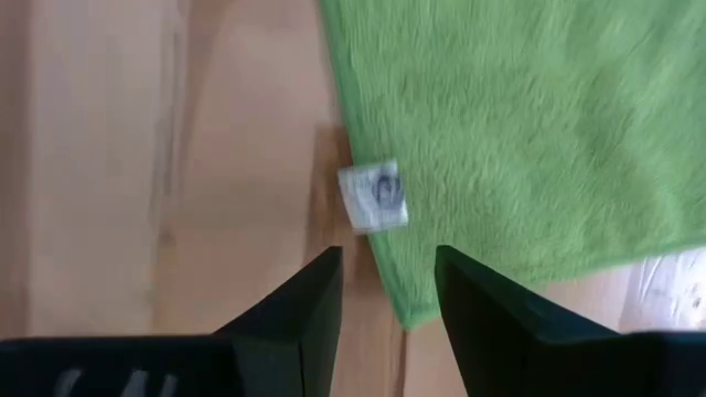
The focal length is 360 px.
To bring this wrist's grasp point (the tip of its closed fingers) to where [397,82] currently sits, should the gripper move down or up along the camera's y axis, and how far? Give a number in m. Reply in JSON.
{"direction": "up", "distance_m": 0.055}

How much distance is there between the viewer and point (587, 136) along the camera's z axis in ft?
0.41

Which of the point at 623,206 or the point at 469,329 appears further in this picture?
the point at 623,206

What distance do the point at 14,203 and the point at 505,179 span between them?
15.3 cm

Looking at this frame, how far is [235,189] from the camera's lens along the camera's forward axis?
0.364ft

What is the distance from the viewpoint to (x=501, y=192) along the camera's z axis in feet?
0.40

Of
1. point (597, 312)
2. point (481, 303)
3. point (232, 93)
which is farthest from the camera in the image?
point (597, 312)

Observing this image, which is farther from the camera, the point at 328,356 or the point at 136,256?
the point at 136,256

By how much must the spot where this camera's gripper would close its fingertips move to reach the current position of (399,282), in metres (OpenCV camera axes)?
(0.005, 0.010, 0.014)

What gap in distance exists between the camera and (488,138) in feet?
0.39

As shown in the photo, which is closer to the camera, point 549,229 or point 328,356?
point 328,356

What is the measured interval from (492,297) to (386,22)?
0.275ft

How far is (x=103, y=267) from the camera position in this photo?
11.0cm

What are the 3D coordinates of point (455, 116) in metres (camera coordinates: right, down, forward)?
(0.033, -0.027, 0.116)

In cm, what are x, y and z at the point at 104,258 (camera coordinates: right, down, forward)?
(-7.8, 1.8, 11.0)

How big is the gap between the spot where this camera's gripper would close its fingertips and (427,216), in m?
0.02

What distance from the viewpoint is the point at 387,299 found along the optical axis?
0.12m

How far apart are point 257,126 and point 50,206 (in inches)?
2.60

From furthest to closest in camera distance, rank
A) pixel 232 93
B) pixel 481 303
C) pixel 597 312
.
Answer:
pixel 597 312 → pixel 232 93 → pixel 481 303

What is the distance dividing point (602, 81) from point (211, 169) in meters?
0.13

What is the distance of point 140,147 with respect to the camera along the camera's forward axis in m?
0.10

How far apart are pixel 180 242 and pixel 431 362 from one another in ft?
0.32

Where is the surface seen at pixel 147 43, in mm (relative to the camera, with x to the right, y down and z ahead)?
(-59, -44, 100)

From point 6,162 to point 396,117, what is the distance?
11.5cm

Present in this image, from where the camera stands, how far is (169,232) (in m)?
0.11

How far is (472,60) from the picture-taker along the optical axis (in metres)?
0.11

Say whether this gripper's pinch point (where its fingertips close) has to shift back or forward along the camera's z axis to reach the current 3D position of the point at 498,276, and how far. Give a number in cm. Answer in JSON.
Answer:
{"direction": "back", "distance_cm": 2.8}
